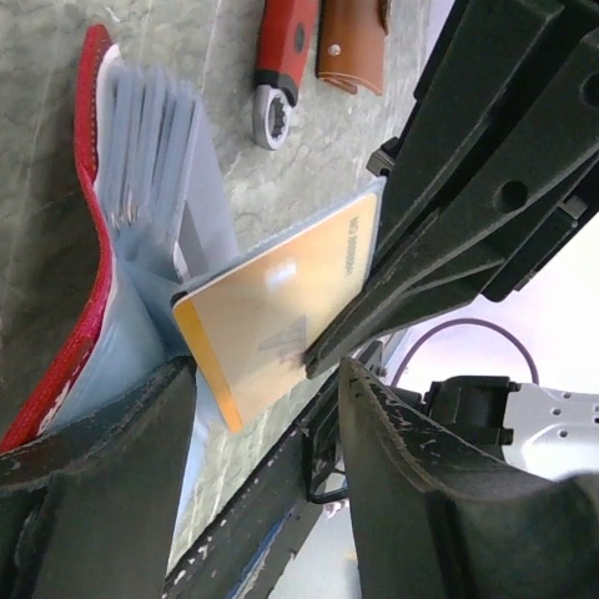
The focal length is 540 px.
Hey, if the robot just pushed the gripper straight forward, would it end up more than 0.04 m off from the tan-orange credit card @ <253, 317>? (yes/no)
no

Is the tan-orange credit card @ <253, 317> on the right-hand or left-hand side of the red cover @ <76, 348> in this picture?
right

Given that the red-handled wrench @ <286, 28> won't move, must the red cover @ <76, 348> go left or right to reach it?
right

vertically in the picture, does the tan-orange credit card @ <253, 317> go down or up to reach the red-handled wrench @ <286, 28>?
up

Thinking about the tan-orange credit card @ <253, 317>, would the red-handled wrench @ <286, 28> need to go farther away from the camera or closer to the camera to end up in the same spot?
closer

